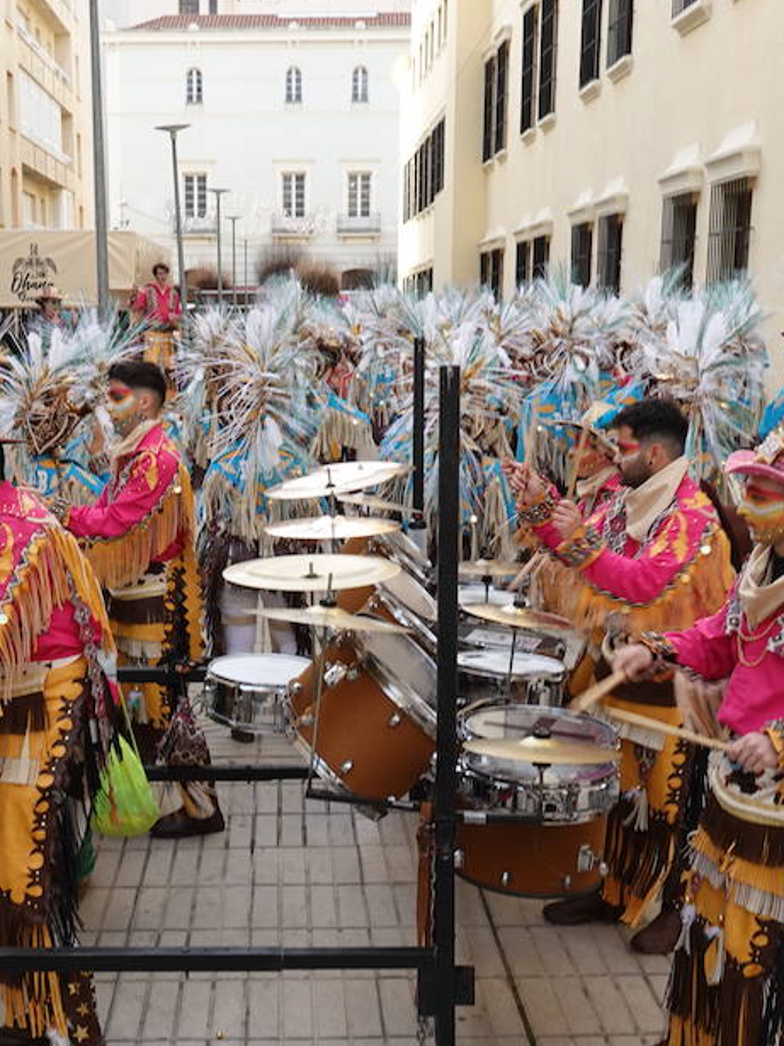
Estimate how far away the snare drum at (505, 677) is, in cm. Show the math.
Edge pixels: (457, 678), (565, 676)
Real span ≈ 35.1 cm
Span in pixels = √((565 - 457)² + (678 - 676)²) = 108 px
Focal length ≈ 1440 px
Distance from the camera = focal length · real span / span in pixels = 1440 · 35.1 / 108 = 468.0 cm
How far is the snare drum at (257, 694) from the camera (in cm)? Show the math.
Edge pixels: (206, 667), (308, 667)
Real span ≈ 33.9 cm
Span in pixels = 308 - 206 = 102 px
Distance from the camera = focal length · real span / span in pixels = 1440 · 33.9 / 102 = 478.6 cm
